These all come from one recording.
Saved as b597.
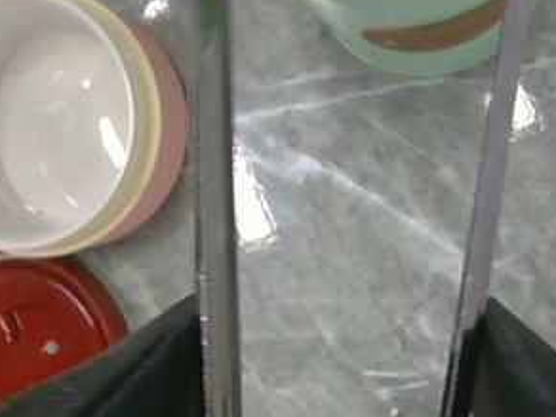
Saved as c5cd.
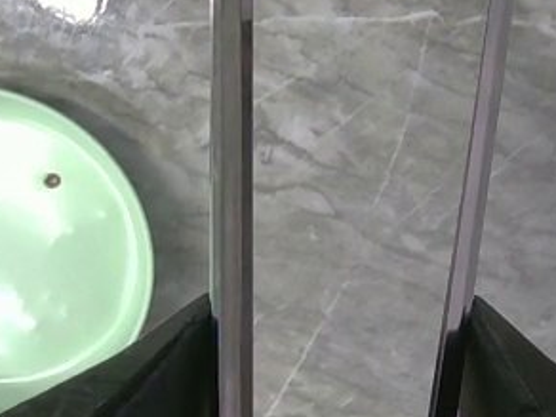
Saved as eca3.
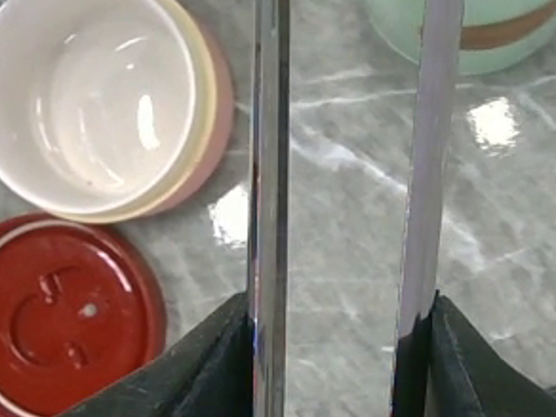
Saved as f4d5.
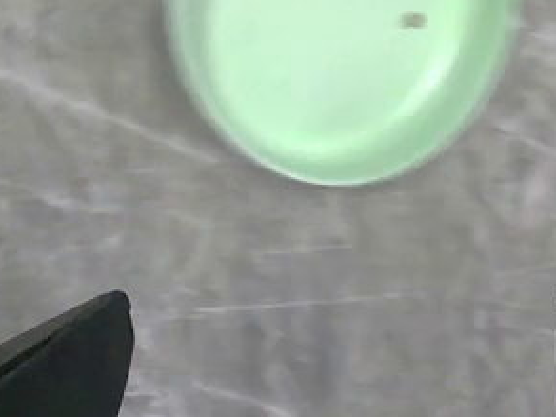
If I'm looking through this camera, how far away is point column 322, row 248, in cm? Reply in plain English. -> The camera is separated from point column 322, row 248 by 28.7 centimetres.
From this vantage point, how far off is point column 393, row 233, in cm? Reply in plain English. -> The distance between the camera and point column 393, row 233 comes out to 28.6 centimetres.
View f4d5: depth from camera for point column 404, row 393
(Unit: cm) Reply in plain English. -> Measured from the camera, point column 404, row 393 is 31.3 centimetres away.
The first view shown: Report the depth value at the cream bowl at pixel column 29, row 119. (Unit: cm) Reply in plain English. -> The cream bowl at pixel column 29, row 119 sits 36.9 centimetres from the camera.
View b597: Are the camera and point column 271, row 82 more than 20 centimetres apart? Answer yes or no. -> Yes
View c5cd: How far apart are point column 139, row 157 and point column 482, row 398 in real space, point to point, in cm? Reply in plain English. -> The estimated distance from point column 482, row 398 to point column 139, row 157 is 18.0 centimetres.
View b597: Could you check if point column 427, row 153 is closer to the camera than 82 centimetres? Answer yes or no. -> Yes
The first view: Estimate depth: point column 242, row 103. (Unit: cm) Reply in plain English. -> Point column 242, row 103 is at a depth of 35.5 centimetres.
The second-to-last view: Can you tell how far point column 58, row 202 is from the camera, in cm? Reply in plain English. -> Seen from the camera, point column 58, row 202 lies at a depth of 35.6 centimetres.
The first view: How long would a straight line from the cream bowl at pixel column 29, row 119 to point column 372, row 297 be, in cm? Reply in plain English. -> From the cream bowl at pixel column 29, row 119 to point column 372, row 297 it is 18.2 centimetres.
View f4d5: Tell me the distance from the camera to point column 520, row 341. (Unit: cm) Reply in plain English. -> From the lens, point column 520, row 341 is about 30.7 centimetres away.
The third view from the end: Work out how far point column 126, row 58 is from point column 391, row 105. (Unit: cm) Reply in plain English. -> The distance separating point column 126, row 58 and point column 391, row 105 is roughly 8.7 centimetres.
